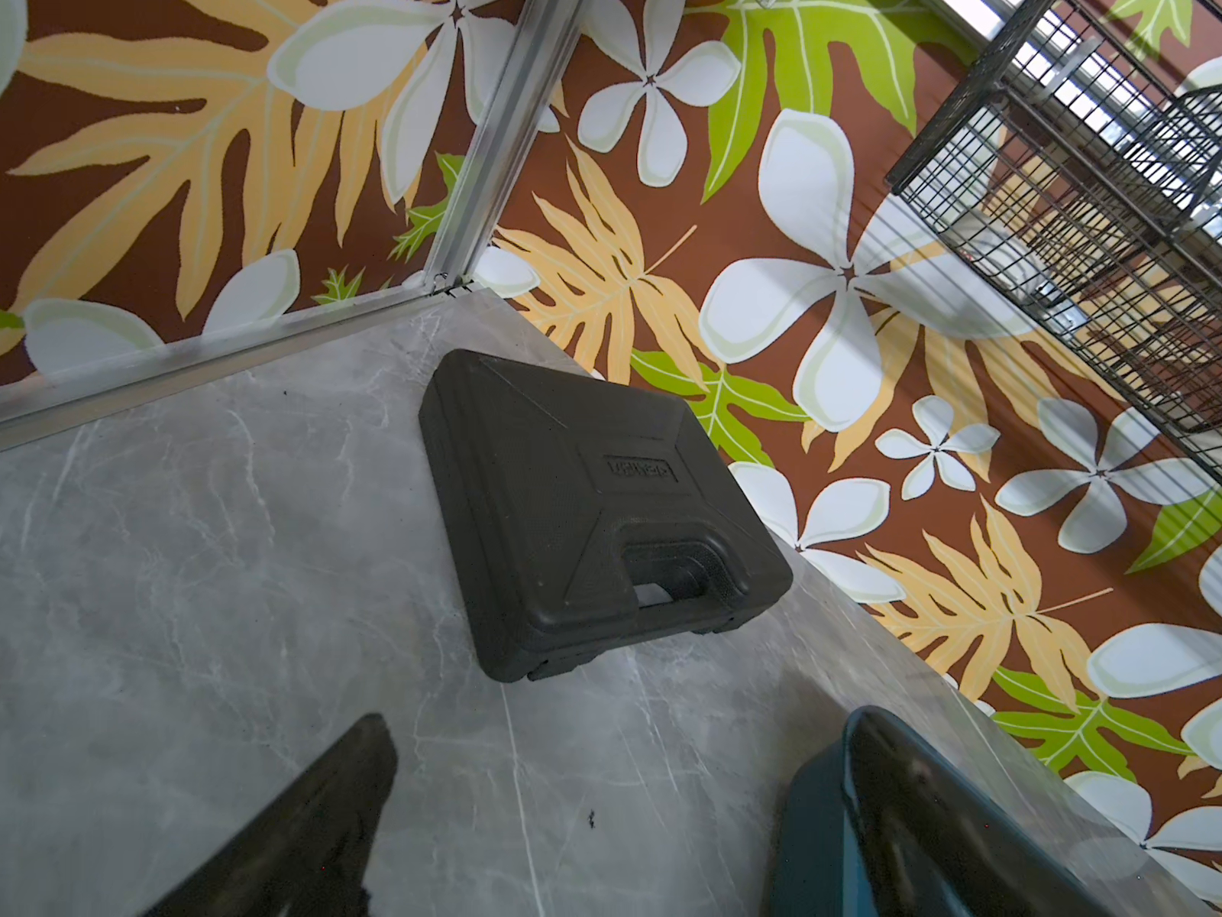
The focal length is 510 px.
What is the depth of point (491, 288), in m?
0.57
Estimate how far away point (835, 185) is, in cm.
42.8
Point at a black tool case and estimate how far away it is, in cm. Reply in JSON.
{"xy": [610, 542], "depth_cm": 28.4}
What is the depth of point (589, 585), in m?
0.26
